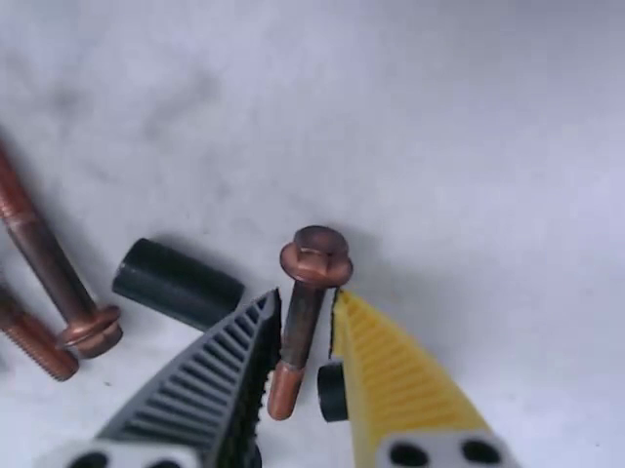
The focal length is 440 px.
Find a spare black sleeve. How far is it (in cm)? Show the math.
Position in the image: (177, 283)
Edge pixels: (165, 314), (191, 257)
Size in the image = sqrt((191 - 165)**2 + (314 - 257)**2) = 63 px
Real size ~ 1.9 cm
Depth = focal length * real size / size in the image = 440 * 1.9 / 63 = 13.3 cm
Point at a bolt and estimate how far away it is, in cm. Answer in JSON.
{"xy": [298, 332], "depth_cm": 13.6}
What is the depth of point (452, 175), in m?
0.122
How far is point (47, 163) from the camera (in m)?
0.136
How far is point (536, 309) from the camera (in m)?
0.137
